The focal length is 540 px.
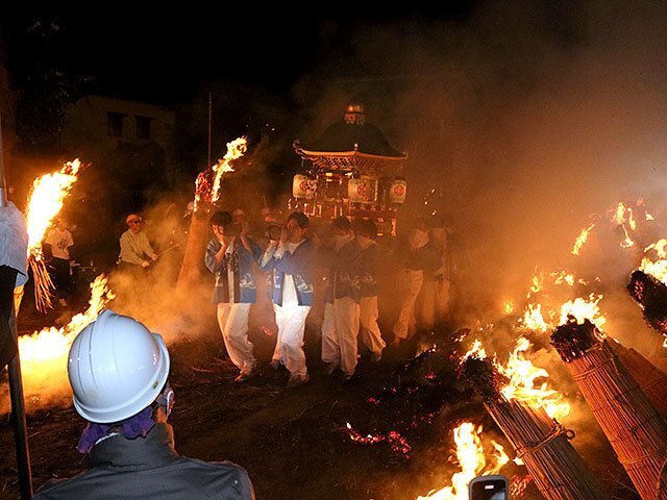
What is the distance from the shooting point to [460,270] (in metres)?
11.9

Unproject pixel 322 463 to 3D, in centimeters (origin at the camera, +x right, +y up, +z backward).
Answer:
(-11, -206, -516)

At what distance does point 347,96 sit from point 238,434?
535 inches

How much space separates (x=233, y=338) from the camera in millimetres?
7160

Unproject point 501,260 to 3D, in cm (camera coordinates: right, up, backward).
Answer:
(416, -27, -1323)

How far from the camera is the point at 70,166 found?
6773 mm

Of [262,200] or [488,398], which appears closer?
[488,398]

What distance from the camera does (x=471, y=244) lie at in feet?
45.6

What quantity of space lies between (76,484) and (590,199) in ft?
46.6

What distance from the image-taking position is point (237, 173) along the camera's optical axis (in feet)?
55.2

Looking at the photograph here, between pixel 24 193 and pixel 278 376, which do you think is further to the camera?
pixel 24 193

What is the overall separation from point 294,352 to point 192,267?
2878mm

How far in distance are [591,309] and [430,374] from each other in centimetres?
207

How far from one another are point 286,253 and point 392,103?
11.6 metres

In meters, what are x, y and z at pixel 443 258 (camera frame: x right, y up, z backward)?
(2.06, -0.17, -10.01)

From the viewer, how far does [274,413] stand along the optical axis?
20.8ft

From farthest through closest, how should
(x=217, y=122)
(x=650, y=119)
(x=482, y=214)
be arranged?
(x=217, y=122) > (x=482, y=214) > (x=650, y=119)

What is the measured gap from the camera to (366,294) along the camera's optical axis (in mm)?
7852

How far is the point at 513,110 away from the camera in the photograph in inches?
584

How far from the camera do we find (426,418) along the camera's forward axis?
549 cm

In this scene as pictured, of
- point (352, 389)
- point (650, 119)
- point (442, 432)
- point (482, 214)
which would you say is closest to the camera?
point (442, 432)

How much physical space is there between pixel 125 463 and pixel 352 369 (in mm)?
5769

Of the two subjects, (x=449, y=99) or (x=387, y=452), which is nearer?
(x=387, y=452)
